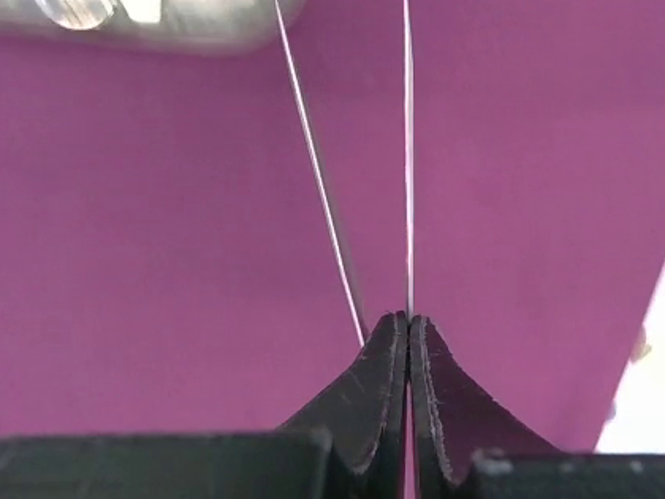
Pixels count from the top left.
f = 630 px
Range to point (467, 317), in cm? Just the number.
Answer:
27.3
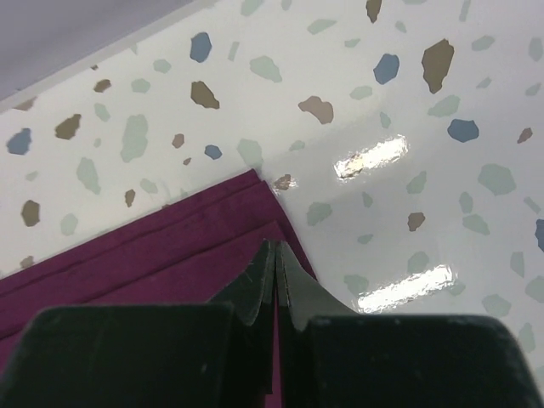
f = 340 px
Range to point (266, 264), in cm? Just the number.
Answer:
11.2
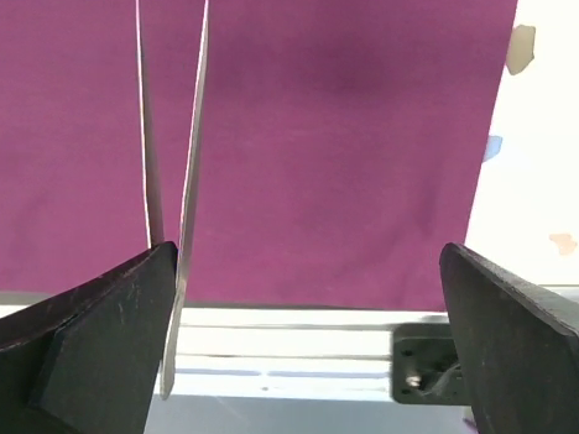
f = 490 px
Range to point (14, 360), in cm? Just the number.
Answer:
7.1
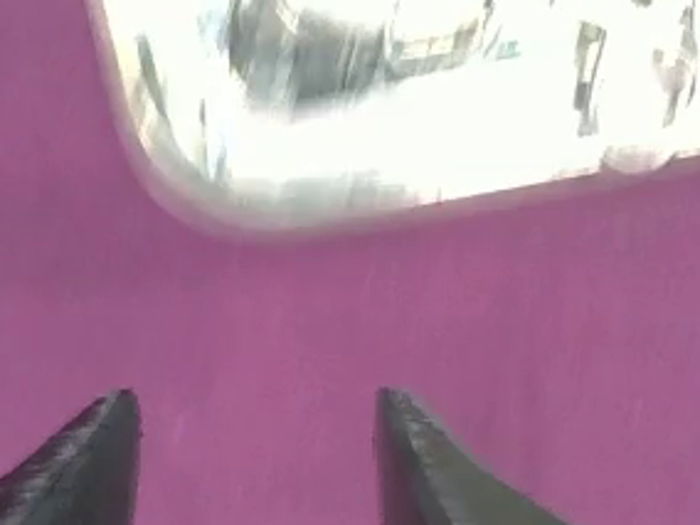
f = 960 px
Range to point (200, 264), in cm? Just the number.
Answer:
22.6
